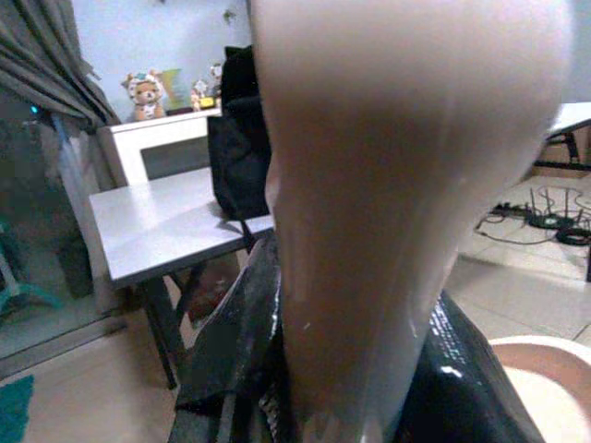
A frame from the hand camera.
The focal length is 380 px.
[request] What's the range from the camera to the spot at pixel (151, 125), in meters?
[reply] 1.015 m
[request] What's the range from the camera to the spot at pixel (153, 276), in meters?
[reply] 0.518 m
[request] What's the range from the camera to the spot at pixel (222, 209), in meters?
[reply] 0.692 m
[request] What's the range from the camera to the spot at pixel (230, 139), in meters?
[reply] 0.593 m
